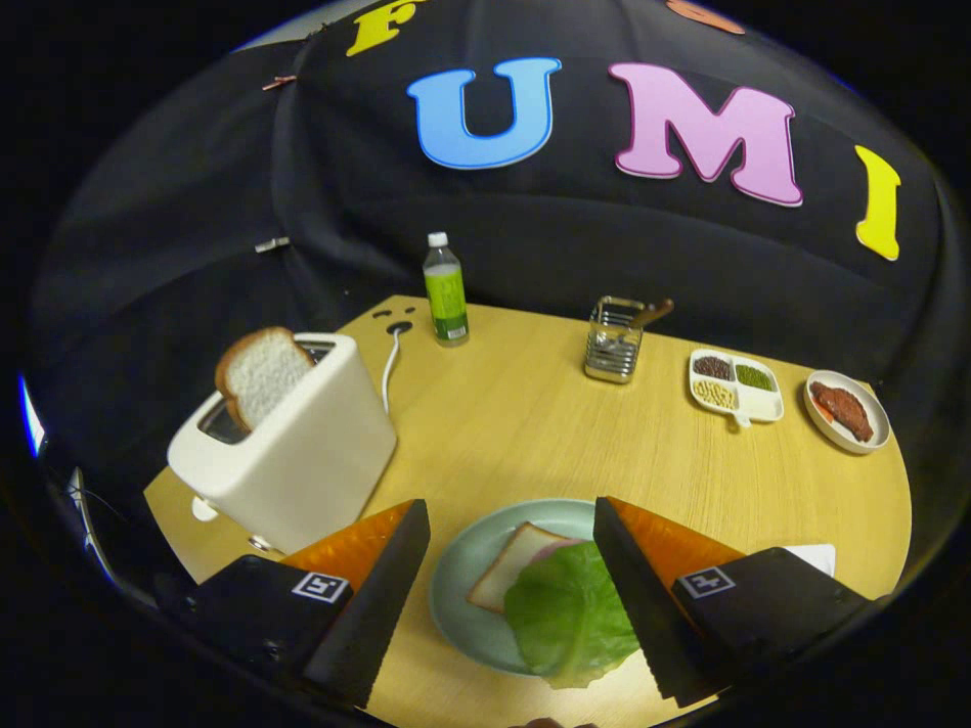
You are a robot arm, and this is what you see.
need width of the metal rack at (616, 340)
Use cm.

My estimate is 7.6 centimeters.

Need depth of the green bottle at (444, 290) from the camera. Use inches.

It's about 20.6 inches away.

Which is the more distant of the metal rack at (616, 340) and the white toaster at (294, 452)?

The metal rack sits farther back.

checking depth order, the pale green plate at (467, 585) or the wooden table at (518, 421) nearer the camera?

the pale green plate

